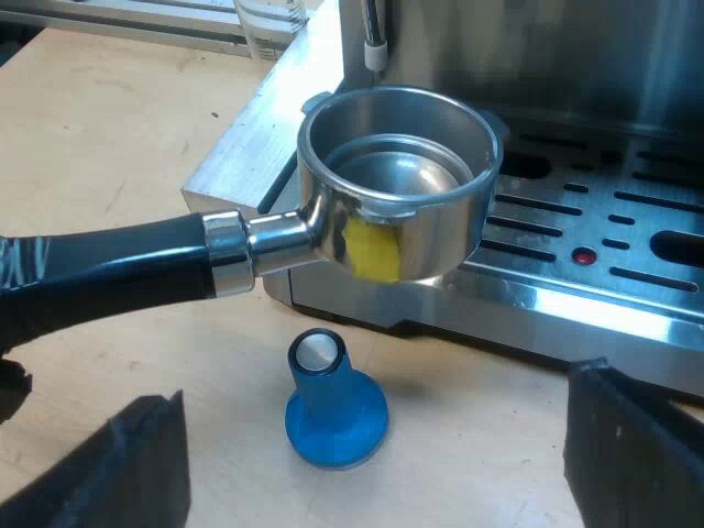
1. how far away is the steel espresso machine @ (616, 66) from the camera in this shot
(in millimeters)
338 mm
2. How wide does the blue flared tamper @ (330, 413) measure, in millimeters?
47 mm
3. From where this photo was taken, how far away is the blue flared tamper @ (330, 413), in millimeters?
301 mm
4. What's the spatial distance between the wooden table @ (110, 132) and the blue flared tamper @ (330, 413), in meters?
0.313 m
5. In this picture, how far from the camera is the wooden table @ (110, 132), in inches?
19.7 in
